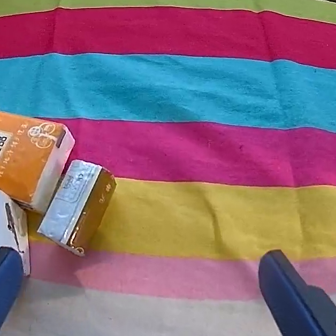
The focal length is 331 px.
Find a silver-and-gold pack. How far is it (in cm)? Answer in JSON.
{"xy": [78, 206], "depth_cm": 16.2}
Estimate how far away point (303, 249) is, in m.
0.167
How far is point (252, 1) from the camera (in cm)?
27.5
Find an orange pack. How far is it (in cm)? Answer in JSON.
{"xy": [8, 158], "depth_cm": 17.8}
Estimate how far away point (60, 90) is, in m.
0.235
